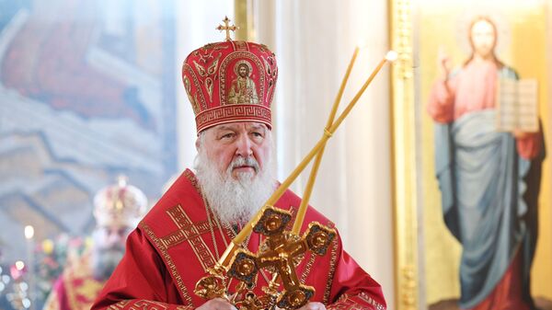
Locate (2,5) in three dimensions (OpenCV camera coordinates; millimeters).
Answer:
(-2044, -1120, 18150)

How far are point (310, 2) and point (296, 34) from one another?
24cm

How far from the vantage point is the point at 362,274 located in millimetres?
9484

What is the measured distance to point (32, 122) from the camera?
18195mm

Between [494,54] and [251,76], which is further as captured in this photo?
[494,54]

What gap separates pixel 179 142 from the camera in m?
17.1

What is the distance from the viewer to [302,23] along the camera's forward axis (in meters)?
14.6

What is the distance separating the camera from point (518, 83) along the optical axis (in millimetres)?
15281

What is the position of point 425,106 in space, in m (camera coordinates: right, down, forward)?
(0.93, -0.30, 15.16)

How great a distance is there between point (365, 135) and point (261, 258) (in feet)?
22.8

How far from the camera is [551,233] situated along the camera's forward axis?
1531 cm

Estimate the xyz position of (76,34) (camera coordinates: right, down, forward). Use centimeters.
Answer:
(-151, -91, 1840)

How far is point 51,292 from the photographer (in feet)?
56.1

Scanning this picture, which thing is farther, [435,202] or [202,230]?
[435,202]

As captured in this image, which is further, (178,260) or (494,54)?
(494,54)

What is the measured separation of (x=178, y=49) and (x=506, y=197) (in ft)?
11.5

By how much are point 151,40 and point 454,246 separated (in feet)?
13.4

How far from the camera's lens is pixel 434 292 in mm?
15214

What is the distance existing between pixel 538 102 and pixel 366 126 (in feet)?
3.82

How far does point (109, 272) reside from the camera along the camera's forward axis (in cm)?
1594

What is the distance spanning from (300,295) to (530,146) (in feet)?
24.0
